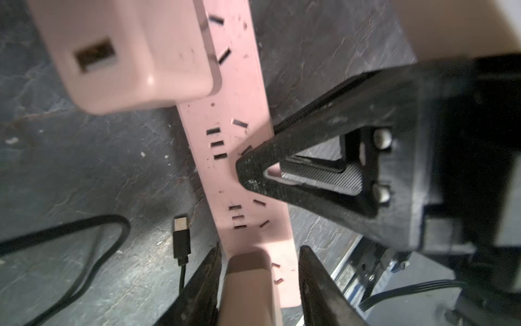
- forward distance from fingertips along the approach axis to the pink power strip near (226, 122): 2.3 centimetres
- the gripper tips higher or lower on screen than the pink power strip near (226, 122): Lower
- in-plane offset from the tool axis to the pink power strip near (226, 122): Left: 1.6 centimetres and up: 6.2 centimetres
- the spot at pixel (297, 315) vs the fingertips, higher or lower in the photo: Lower
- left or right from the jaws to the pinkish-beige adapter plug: Left
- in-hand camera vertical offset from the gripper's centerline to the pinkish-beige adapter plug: Up: 8.9 centimetres
